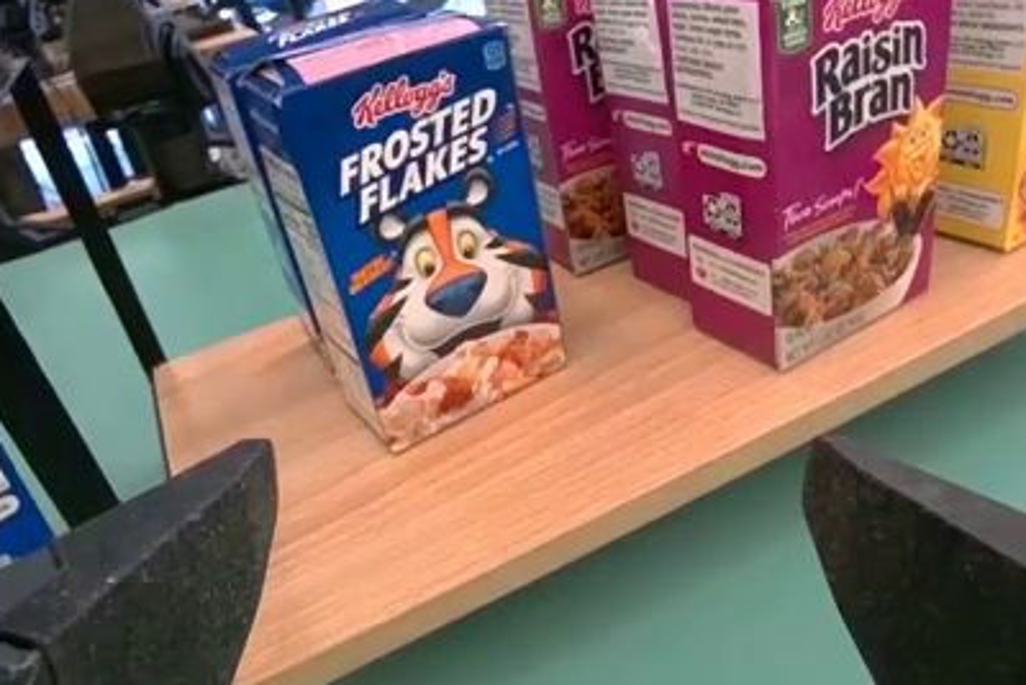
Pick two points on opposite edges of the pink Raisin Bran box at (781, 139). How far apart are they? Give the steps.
Actual size ~ 8.0 cm
Endpoints: (683, 139), (940, 139)
Size in pixels = 940 - 683 = 257 px
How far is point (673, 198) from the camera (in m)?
0.290
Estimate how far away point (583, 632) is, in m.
0.256
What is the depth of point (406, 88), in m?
0.231
